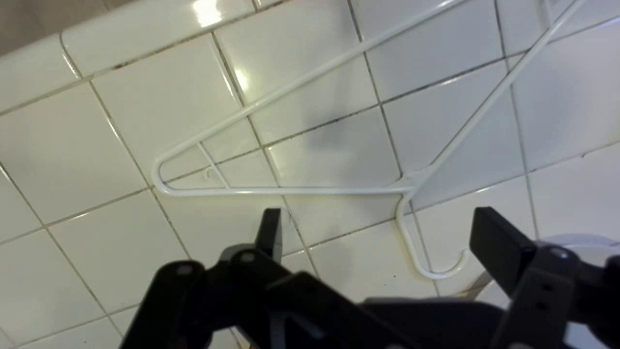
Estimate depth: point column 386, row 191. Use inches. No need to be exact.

Approx. 13 inches

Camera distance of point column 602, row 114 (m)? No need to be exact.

Approx. 0.31 meters

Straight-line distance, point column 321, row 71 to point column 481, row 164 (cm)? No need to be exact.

Approx. 17 centimeters

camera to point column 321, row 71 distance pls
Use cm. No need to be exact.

Approx. 30 centimeters

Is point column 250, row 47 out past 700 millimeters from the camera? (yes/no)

No

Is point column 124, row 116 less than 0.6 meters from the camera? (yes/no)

Yes

